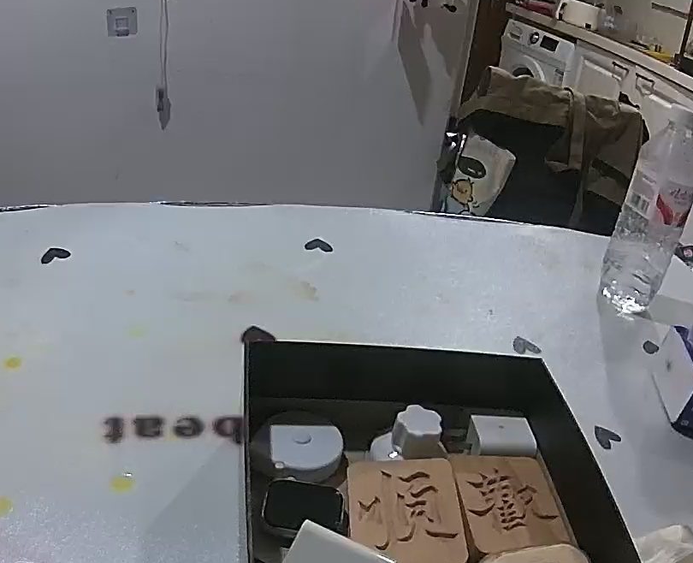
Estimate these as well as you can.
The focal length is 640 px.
Now find how far the small white knob near (417, 429) is from the black open box near (397, 362). (Unit: centimeters) Return JSON.

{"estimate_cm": 4.5}

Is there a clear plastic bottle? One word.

Yes

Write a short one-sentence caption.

An open black box of small items sits on a white table with dark heart shapes.

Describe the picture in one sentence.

A white table holds an open black box with carved wooden pieces and white objects inside, with a pale wall, a draped chair and a washing machine behind it.

